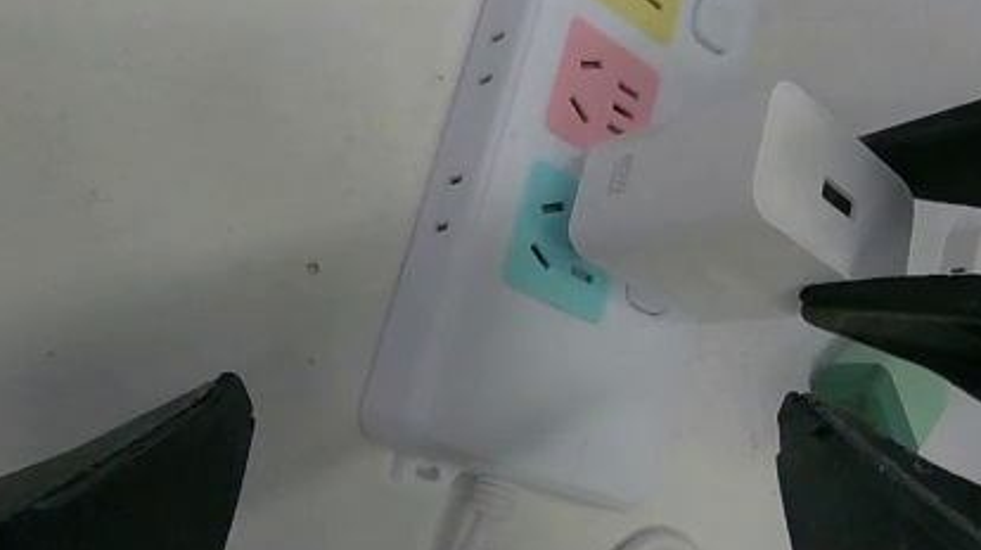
**Question:** For alignment with the white plug located at (726, 209), would you move the gripper left or right?
**Answer:** Right.

**Question:** How far does the TCP still need to travel forward to reach the level of the white plug located at (726, 209)?
**Answer:** 0.05 m.

**Question:** Still short of the white power strip located at (527, 371) after the jaws advance 0.1 m straight ahead?
**Answer:** No.

